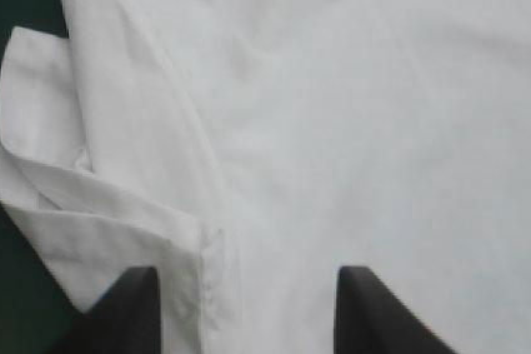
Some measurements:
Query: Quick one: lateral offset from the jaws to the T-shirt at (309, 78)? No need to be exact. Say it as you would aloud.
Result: Three centimetres right.
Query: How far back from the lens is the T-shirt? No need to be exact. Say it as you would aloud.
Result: Thirty centimetres.
